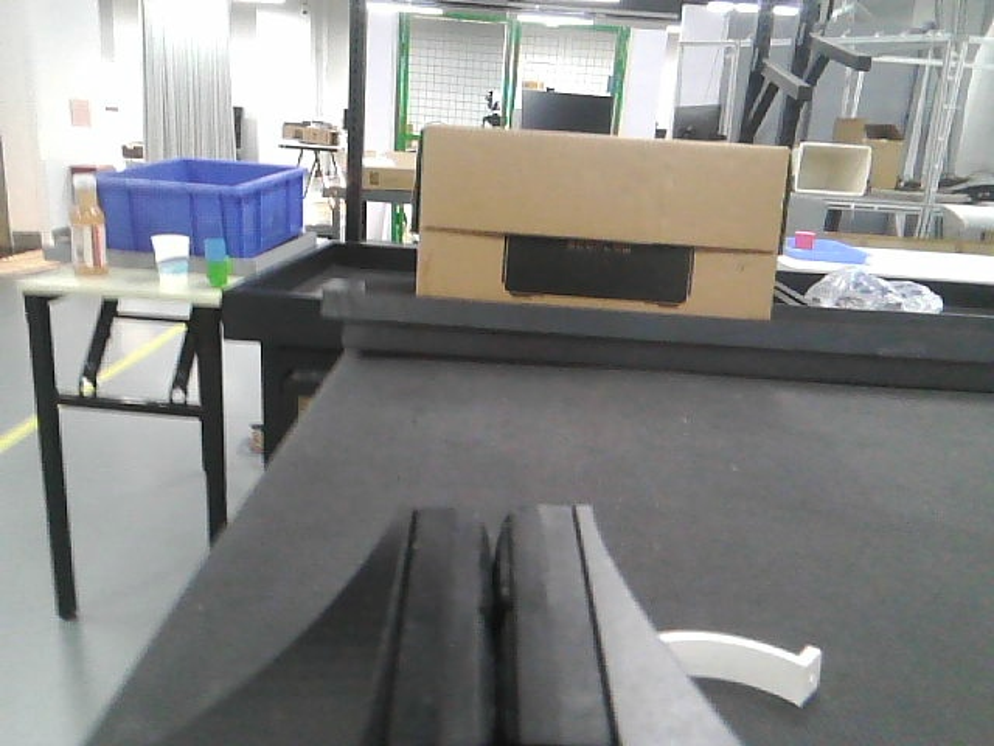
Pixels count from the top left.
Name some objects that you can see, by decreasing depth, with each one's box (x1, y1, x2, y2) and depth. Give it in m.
clear plastic bag: [805, 267, 943, 314], 1.735 m
blue plastic bin: [96, 159, 306, 258], 1.617 m
white paper cup: [151, 235, 189, 289], 1.466 m
plastic bottle: [70, 174, 109, 275], 1.457 m
large cardboard box: [418, 126, 789, 319], 0.981 m
white curved plastic part: [659, 631, 822, 707], 0.439 m

